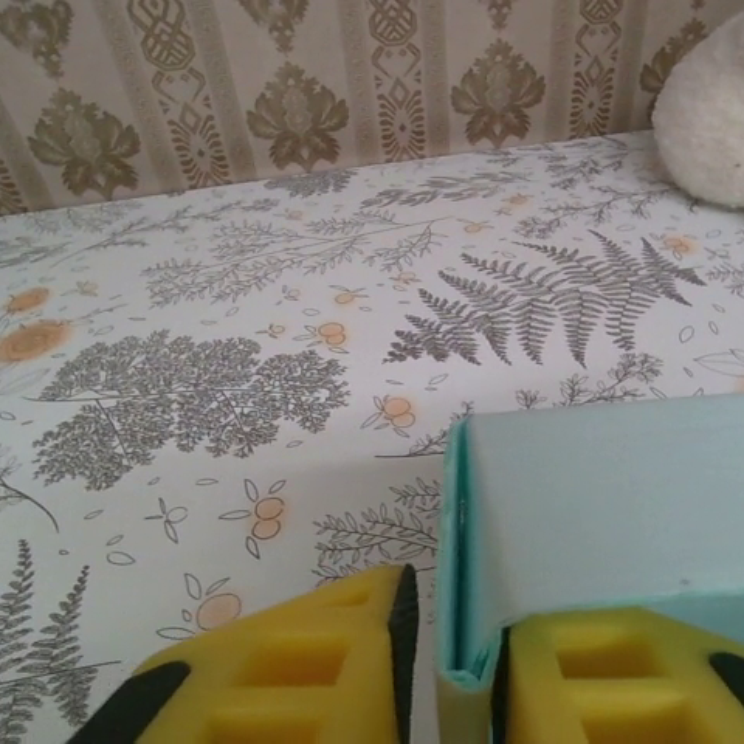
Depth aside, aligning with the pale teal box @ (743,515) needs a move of 1.6 inches to the right and 0.7 inches up.
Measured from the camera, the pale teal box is 3.3 inches away.
